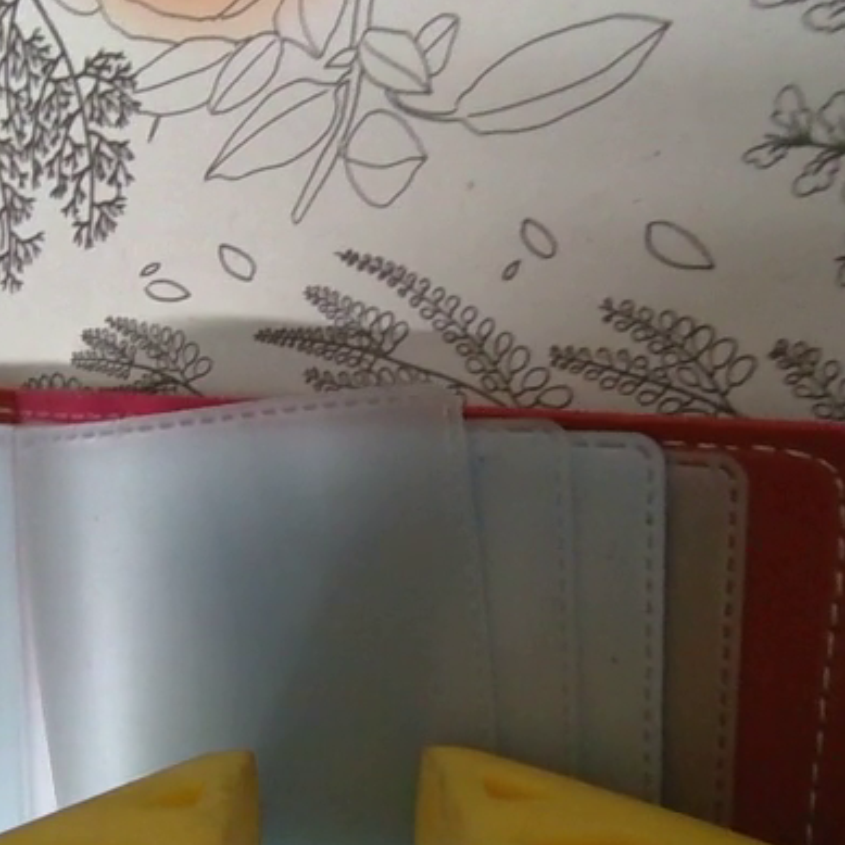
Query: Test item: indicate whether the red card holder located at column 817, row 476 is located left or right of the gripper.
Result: My answer: right.
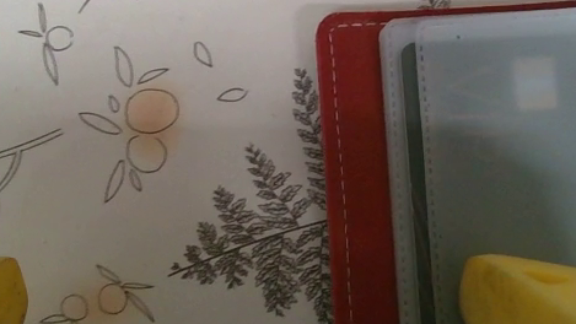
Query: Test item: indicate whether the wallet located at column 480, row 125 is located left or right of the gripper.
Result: My answer: right.
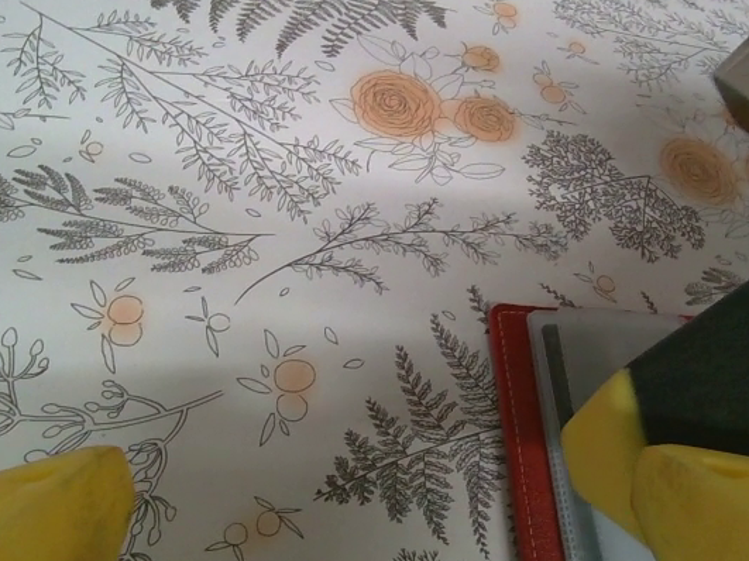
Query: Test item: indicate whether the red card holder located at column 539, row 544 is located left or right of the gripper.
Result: My answer: right.
